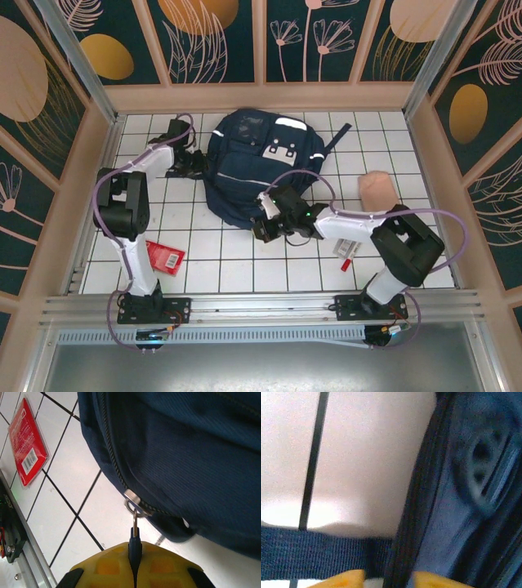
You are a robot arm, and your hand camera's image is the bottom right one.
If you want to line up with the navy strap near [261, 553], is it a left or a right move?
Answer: left
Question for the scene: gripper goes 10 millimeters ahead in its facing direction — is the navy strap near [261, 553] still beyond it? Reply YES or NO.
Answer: YES
